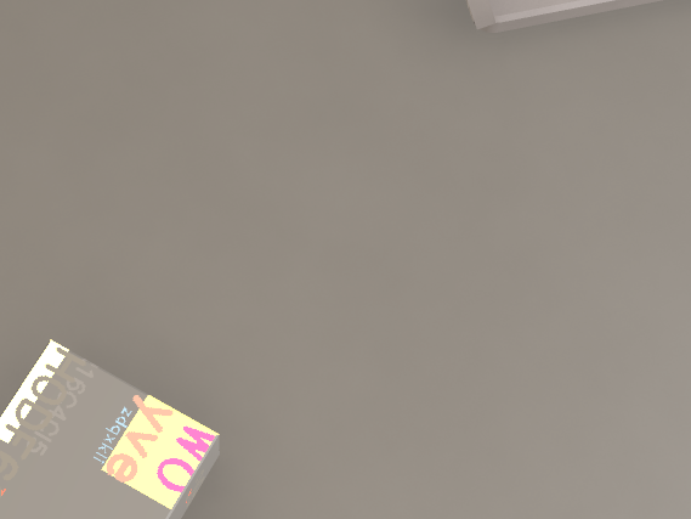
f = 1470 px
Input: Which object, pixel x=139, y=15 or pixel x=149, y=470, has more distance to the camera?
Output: Pixel x=139, y=15
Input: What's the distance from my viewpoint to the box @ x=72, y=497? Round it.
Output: 50 centimetres
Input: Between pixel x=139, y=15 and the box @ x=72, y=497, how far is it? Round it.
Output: 21 centimetres
